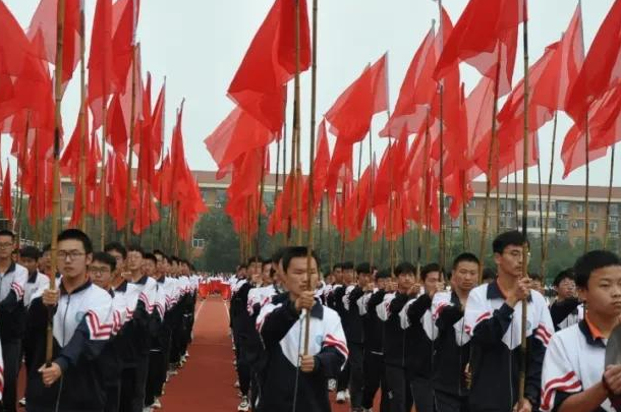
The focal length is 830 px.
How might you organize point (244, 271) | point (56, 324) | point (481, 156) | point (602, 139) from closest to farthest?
point (56, 324), point (602, 139), point (481, 156), point (244, 271)

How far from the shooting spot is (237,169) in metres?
14.1

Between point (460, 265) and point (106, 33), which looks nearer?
point (460, 265)

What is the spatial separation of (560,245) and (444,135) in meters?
53.5

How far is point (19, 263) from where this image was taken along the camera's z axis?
9562 millimetres

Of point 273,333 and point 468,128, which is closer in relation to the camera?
point 273,333

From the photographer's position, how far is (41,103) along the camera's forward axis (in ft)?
34.2

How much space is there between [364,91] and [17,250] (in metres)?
5.05

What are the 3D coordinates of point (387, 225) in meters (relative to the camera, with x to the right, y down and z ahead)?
(1.44, 0.36, 15.71)

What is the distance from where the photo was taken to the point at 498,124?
10.8 m

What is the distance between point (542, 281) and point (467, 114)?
163 inches

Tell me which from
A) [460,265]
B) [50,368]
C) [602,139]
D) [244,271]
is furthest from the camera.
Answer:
[244,271]

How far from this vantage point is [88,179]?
51.9 feet

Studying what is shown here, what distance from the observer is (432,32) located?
34.4 feet

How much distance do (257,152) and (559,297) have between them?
6.03 metres

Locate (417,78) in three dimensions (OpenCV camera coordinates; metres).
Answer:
(1.38, -1.65, 10.76)

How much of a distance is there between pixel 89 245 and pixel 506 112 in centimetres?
656

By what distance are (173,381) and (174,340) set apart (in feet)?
3.41

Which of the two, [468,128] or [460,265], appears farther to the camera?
[468,128]

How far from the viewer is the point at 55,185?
4.85 meters

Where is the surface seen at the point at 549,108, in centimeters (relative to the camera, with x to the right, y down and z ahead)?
(287, -118, 1014)

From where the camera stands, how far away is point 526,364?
526 cm

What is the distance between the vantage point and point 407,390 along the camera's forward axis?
8.69m
